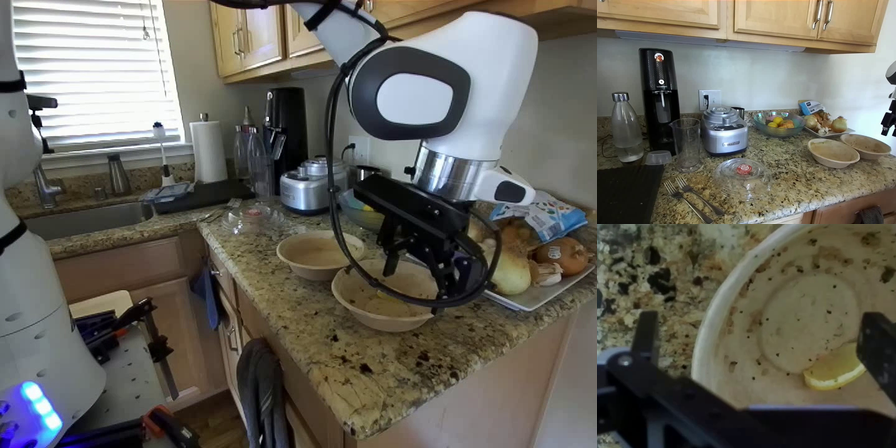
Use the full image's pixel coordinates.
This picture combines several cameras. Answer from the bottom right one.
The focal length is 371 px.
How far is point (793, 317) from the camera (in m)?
0.28
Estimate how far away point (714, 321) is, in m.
0.21
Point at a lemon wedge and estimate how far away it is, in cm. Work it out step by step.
Pixel: (833, 369)
Opposite edges: (826, 354), (842, 386)
Apparent size = sqrt((842 - 826)**2 + (386 - 354)**2) = 36 px
True size ~ 2.7 cm
Distance from the camera = focal length * true size / apparent size = 371 * 2.7 / 36 = 27.8 cm
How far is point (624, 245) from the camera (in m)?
0.24
